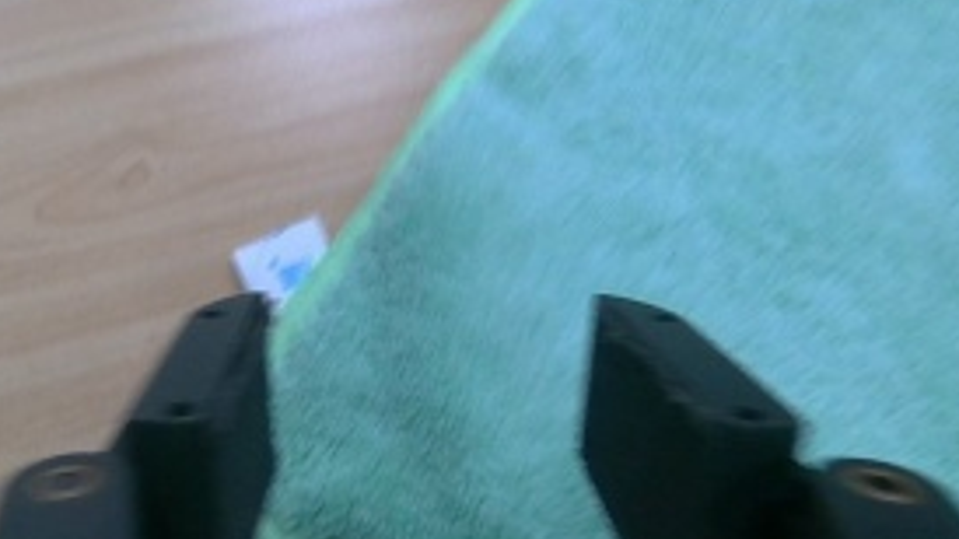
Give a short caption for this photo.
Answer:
Gripper over a green cloth's edge
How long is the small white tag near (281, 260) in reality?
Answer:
The estimated length of the small white tag near (281, 260) is 2.1 centimeters.
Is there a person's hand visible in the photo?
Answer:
No, there is no hand in view.
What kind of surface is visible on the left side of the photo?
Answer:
A brown wood-grain surface
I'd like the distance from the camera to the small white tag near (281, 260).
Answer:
The camera sees the small white tag near (281, 260) at a depth of 16.7 centimeters.
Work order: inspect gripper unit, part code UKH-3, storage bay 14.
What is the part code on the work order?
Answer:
The part code is UKH-3.
